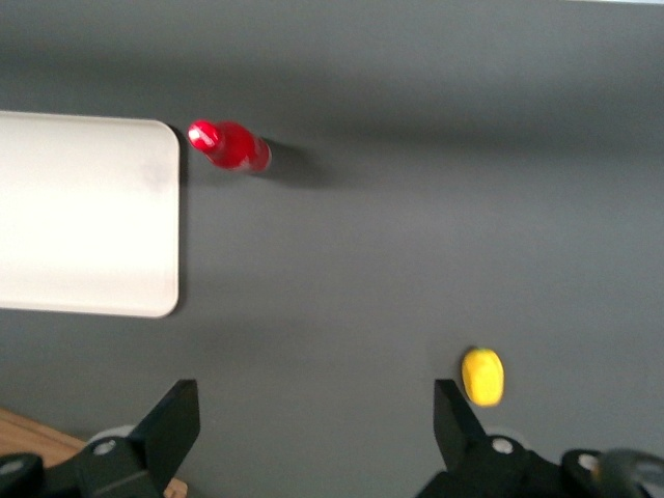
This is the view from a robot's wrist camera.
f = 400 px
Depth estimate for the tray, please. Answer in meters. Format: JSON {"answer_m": 0.548}
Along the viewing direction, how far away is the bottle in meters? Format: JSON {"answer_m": 0.392}
